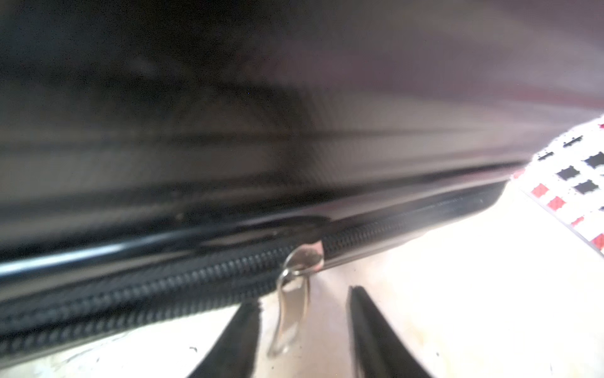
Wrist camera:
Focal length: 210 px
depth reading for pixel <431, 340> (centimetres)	17.5
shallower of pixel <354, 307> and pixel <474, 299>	pixel <354, 307>
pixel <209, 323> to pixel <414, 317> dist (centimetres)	16.3
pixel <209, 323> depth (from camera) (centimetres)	13.9
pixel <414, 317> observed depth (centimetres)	18.0
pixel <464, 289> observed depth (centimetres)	21.0
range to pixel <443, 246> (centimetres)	23.0
